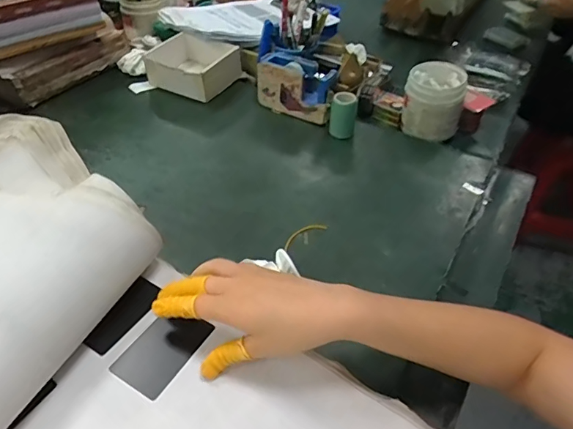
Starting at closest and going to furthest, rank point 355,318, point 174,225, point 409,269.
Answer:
point 355,318
point 409,269
point 174,225

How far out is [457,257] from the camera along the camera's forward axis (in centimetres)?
56.1

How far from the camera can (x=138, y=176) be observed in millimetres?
651

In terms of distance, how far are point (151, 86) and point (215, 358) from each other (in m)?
0.590

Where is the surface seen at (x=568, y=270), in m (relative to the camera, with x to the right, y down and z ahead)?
(0.902, 0.179, 1.431)

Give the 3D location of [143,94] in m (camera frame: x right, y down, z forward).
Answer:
(-0.255, -0.213, 0.796)

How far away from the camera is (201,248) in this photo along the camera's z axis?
1.849 ft

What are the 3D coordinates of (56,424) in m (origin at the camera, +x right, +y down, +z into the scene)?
(-0.183, 0.167, 0.355)

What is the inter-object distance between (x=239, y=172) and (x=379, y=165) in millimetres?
206

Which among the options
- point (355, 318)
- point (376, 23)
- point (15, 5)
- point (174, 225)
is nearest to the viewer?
point (355, 318)

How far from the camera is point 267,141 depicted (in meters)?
0.721

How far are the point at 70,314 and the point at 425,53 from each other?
0.947 meters

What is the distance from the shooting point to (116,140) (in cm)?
69.8

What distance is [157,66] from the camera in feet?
2.557

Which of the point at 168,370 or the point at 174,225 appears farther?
the point at 174,225

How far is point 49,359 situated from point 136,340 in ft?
0.264

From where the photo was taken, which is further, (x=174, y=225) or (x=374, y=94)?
(x=374, y=94)

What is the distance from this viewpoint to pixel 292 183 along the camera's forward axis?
63.8 cm

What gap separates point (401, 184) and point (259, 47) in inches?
15.87

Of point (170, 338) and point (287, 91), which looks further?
point (287, 91)

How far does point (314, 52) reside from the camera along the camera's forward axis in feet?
2.656

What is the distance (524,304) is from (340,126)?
102.3cm

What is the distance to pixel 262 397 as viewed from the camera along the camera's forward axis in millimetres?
378
